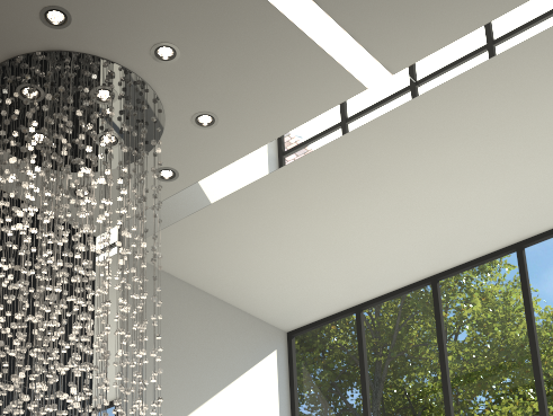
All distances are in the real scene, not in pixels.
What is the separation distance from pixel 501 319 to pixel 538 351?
19.5 inches

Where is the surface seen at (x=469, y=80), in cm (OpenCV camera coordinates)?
(131, -83, 697)

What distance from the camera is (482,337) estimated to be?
8631mm

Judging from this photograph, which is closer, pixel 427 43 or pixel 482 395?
pixel 427 43

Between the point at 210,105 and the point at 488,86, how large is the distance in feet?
6.28

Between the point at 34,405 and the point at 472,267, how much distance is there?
4.93 m

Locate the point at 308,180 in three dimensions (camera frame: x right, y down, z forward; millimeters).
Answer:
(248, -194, 7873)

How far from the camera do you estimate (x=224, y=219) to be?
8.29 meters

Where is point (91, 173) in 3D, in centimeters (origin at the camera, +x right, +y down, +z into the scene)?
(-113, -20, 615)

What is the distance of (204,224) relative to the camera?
27.4 feet

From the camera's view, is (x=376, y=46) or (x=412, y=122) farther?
(x=412, y=122)

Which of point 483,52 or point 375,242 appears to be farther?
point 375,242

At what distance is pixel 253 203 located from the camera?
26.6 feet

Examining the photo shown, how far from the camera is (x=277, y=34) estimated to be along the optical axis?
6.52 meters

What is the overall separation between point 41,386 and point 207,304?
3.67 metres

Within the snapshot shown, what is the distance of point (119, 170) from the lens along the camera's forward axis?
7148 millimetres

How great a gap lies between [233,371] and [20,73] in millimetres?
3669

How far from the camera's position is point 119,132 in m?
7.25

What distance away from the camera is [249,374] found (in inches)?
369

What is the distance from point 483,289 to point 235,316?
240cm

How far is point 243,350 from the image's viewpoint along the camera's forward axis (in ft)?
31.0

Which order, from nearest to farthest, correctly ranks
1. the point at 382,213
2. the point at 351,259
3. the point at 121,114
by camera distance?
the point at 121,114 → the point at 382,213 → the point at 351,259

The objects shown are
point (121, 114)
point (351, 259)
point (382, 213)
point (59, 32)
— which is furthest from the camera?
point (351, 259)
